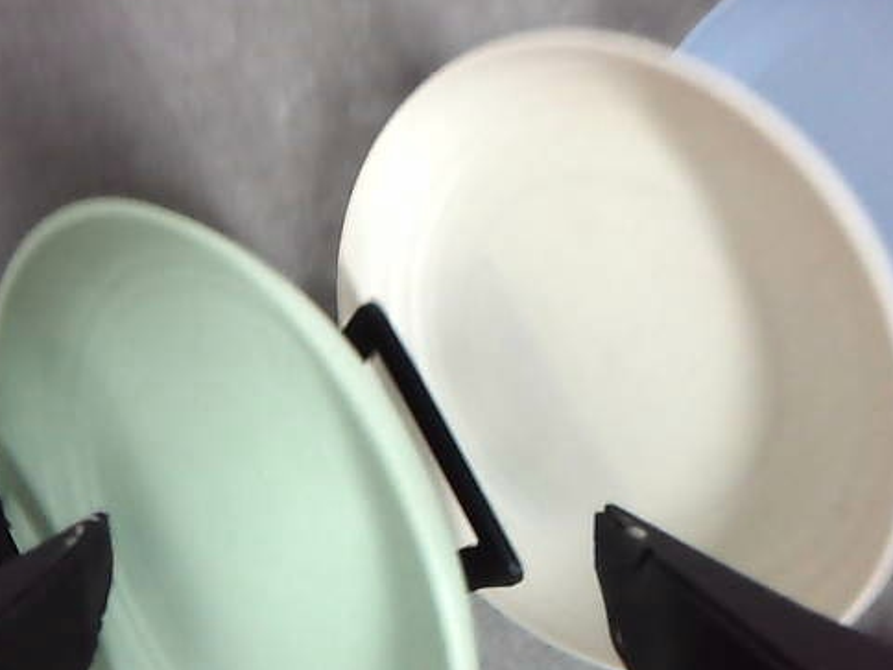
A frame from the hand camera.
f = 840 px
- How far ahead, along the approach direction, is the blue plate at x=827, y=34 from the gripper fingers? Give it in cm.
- 21 centimeters
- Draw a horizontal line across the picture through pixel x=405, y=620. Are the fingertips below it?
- no
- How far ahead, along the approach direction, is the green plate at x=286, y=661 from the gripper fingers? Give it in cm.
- 7 centimeters
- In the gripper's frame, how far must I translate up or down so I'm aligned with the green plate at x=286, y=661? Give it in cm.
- down: 8 centimeters
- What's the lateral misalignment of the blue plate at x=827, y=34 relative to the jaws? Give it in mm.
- right: 172 millimeters
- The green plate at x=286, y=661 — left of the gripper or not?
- yes
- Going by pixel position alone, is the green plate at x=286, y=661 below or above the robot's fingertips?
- below
